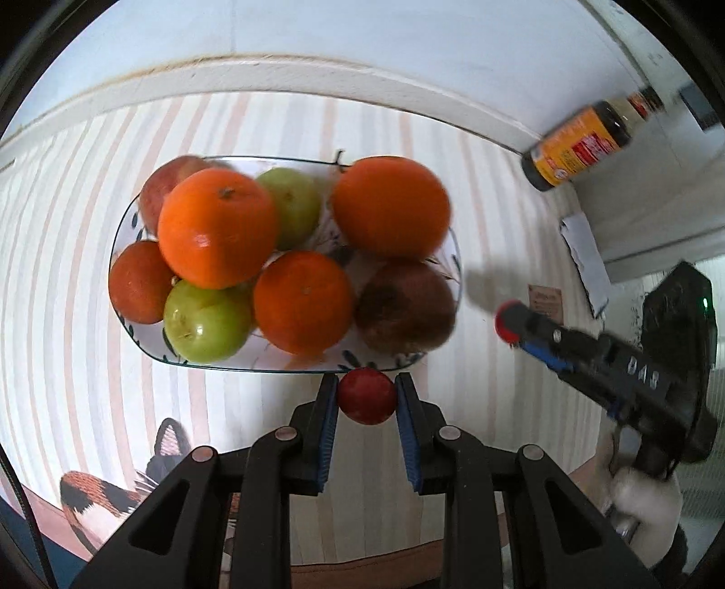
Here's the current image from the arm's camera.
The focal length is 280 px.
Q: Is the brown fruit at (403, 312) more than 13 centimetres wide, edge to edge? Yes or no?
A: no
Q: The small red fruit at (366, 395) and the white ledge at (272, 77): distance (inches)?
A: Roughly 12.0 inches.
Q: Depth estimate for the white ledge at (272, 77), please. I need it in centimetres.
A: Somewhere near 20.1 centimetres.
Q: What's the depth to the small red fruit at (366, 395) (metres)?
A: Roughly 0.108 metres from the viewpoint.
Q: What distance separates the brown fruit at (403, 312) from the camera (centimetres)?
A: 15.2 centimetres, roughly.
